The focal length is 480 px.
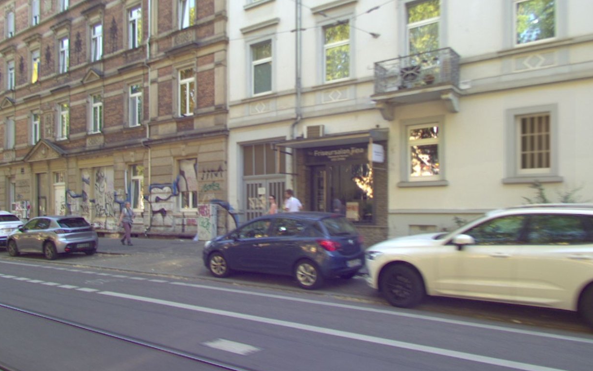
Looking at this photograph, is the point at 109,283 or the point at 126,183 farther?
the point at 126,183

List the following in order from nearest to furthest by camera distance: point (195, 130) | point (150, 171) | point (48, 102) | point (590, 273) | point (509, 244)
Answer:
point (590, 273)
point (509, 244)
point (195, 130)
point (150, 171)
point (48, 102)

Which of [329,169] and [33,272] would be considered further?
[329,169]

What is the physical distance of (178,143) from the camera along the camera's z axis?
20.5 metres

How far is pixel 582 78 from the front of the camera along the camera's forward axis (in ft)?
42.9

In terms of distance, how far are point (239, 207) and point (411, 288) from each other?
11365 millimetres

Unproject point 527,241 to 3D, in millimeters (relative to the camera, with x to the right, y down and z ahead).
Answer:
(3898, 939, 8816)

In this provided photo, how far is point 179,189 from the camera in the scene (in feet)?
68.4

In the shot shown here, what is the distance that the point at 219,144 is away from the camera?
63.2ft

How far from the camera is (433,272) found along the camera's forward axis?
26.3ft

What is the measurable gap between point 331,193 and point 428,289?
11554 millimetres

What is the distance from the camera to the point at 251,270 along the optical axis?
34.6 feet

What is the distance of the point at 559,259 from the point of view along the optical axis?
23.3 feet

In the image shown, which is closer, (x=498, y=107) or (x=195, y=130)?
(x=498, y=107)

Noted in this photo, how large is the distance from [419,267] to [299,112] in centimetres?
1011

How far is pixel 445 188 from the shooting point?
14746mm

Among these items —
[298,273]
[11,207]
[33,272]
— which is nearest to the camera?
[298,273]

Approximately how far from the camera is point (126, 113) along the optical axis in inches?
903

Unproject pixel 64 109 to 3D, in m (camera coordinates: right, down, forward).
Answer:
(-13.37, -4.26, 26.74)

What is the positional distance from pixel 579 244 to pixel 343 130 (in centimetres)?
1009

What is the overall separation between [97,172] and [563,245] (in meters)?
22.4

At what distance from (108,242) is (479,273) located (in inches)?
718

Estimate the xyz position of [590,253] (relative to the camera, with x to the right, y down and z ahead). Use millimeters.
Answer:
(3820, 882, 6877)
